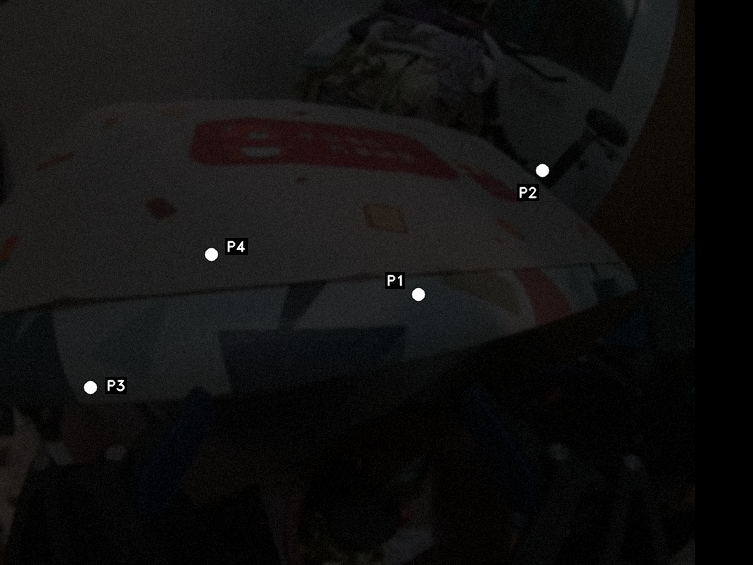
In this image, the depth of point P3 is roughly 123 millimeters.
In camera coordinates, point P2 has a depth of 1261 millimeters.
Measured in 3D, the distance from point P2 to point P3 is 1720 millimeters.
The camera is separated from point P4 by 201 millimeters.
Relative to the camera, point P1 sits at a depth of 227 millimeters.
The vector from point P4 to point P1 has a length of 153 millimeters.
